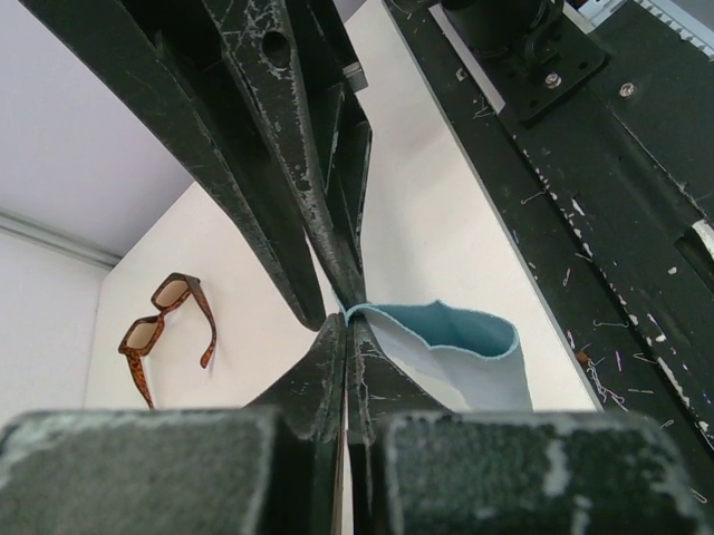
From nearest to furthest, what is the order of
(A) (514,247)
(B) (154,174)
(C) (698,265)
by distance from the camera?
(C) (698,265) < (A) (514,247) < (B) (154,174)

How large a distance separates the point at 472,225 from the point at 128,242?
0.747m

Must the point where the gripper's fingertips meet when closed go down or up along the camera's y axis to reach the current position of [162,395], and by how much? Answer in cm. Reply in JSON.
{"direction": "down", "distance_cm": 14.0}

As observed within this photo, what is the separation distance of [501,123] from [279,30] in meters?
0.315

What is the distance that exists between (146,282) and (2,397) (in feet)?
0.817

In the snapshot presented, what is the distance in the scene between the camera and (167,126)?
13.2cm

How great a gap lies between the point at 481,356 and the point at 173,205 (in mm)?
754

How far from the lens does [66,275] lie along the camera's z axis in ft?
2.788

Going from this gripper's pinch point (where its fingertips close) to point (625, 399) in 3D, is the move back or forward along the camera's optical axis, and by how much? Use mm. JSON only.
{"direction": "forward", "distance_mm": 122}

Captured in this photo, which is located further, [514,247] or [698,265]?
[514,247]

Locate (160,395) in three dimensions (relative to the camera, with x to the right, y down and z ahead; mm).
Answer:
(-246, 159, 596)

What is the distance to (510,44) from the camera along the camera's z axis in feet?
1.249

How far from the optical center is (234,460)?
0.032 m

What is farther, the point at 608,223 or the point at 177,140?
the point at 608,223

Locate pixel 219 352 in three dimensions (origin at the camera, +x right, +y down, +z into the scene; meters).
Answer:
(-0.155, 0.096, 0.540)

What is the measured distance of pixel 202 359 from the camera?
54.4cm

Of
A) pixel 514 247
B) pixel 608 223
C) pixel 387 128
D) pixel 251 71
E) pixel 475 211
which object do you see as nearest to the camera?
pixel 251 71

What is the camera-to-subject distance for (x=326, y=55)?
0.158 m

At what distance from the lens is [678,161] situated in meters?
0.277

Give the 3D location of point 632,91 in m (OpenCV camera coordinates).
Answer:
(0.178, -0.114, 0.311)

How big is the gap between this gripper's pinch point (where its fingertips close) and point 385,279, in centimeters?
26.1

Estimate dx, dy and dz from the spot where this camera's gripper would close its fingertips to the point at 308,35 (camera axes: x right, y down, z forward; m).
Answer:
(-0.012, -0.091, 0.000)

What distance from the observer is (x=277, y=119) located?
13.1cm

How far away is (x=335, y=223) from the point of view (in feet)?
0.490

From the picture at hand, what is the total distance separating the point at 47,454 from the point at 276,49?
11.8 centimetres

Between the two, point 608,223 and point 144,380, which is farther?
point 144,380

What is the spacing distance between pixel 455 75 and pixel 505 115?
0.090m
